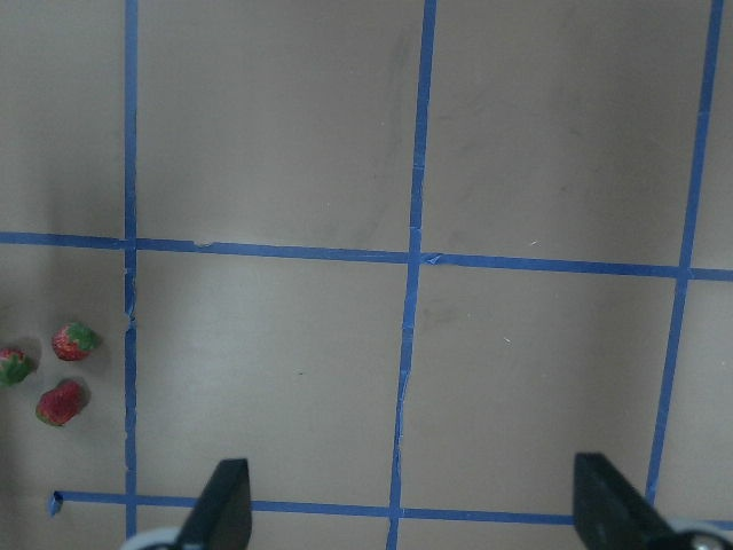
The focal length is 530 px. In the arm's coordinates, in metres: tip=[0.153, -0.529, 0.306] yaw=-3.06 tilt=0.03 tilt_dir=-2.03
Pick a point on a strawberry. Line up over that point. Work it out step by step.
Strawberry: at (75, 340)
Spot straight below the gripper: (380, 315)
Offset right in the picture ≈ -0.255 m
Offset up in the picture ≈ -0.011 m
Picture right, in the arm's axes = (cos(yaw), sin(yaw)) = (cos(-3.06), sin(-3.06)) = (-0.997, -0.082)
Picture up, in the arm's axes = (-sin(yaw), cos(yaw)) = (0.082, -0.997)
Move = offset right × picture right + offset up × picture up = -0.255 × (-0.997, -0.082) + (-0.011) × (0.082, -0.997) = (0.253, 0.032) m
Goal = tip + move = (0.153, -0.529) + (0.253, 0.032) = (0.406, -0.497) m
Distance to move = √(0.253² + 0.032²) = 0.255 m
Lined up to begin with (within 0.02 m)? 0.255 ≥ 0.02, so no
